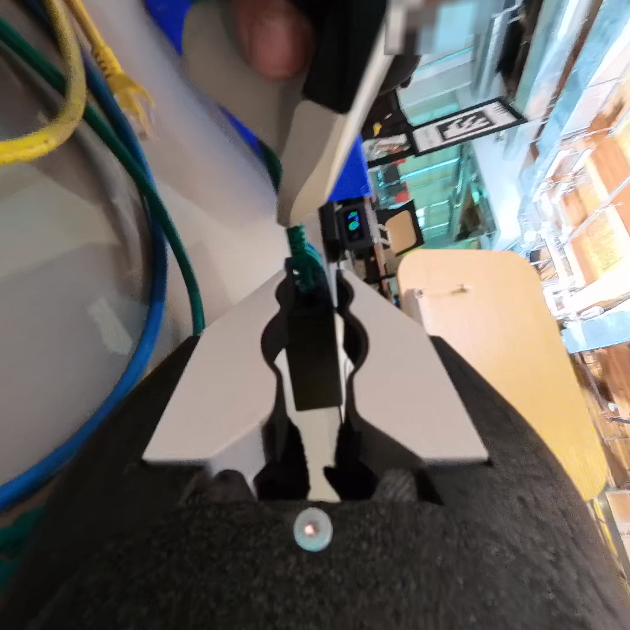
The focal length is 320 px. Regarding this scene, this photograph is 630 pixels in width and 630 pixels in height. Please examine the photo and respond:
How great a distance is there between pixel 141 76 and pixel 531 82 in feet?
17.123

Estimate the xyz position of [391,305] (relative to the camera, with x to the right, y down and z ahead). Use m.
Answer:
(0.025, -0.003, 0.107)

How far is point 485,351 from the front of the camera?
1.428 ft

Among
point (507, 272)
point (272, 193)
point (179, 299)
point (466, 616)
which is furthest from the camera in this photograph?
point (507, 272)

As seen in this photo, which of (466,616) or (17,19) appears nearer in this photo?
(466,616)

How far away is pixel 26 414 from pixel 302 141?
118 millimetres

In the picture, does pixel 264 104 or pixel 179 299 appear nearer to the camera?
pixel 264 104

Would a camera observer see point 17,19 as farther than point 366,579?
Yes

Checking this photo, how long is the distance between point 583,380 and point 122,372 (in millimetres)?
6448

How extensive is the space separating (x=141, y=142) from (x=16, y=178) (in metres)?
0.078

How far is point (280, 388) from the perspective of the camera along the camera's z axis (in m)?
0.079

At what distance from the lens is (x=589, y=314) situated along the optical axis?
3.964 meters

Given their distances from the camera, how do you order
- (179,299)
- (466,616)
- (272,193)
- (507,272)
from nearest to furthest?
(466,616), (179,299), (272,193), (507,272)

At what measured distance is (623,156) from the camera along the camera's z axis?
3.580 metres

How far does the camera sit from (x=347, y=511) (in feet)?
0.172

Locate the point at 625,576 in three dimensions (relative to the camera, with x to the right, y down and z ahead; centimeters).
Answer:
(393.6, 330.6, 418.0)

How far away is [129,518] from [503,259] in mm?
555

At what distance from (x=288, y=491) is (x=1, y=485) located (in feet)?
0.612

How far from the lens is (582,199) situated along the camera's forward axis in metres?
4.553

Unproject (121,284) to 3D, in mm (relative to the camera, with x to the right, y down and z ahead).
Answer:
(-84, -14, 141)

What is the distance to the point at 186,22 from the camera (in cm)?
9.4

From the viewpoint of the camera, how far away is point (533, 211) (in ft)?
15.376

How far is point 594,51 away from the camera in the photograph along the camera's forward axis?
110.21 inches
